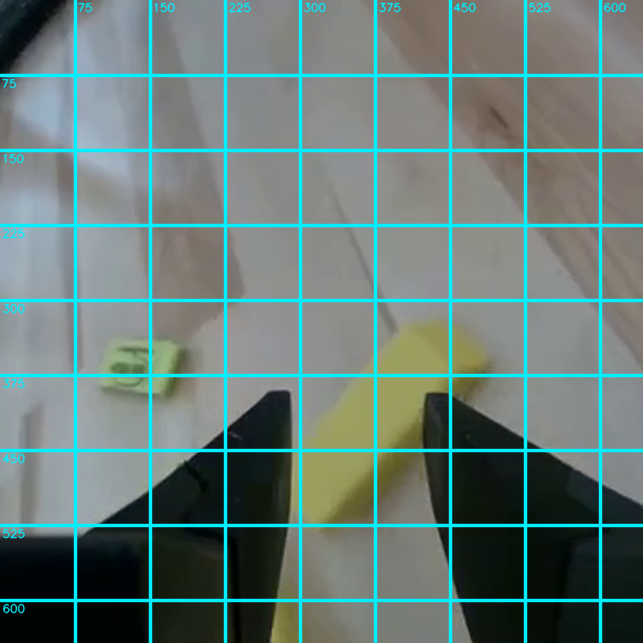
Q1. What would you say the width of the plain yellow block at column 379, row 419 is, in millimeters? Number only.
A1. 22

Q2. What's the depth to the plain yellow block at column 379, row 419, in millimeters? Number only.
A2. 143

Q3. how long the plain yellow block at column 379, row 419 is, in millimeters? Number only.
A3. 62

